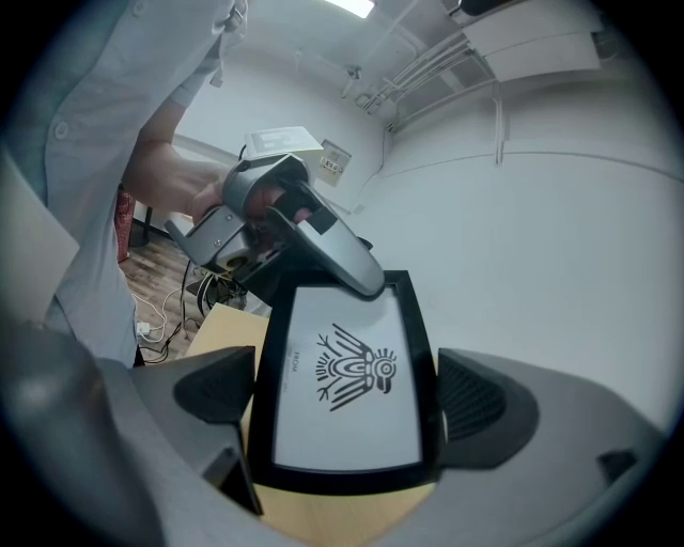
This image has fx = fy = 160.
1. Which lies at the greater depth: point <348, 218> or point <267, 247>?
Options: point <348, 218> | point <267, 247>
point <348, 218>
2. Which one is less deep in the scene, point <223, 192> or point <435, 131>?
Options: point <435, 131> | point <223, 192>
point <223, 192>
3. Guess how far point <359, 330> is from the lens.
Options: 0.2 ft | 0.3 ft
0.3 ft
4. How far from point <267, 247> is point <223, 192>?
0.2 ft.
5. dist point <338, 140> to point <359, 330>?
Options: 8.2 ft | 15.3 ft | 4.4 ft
8.2 ft
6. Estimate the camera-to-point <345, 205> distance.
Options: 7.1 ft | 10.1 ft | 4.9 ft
7.1 ft
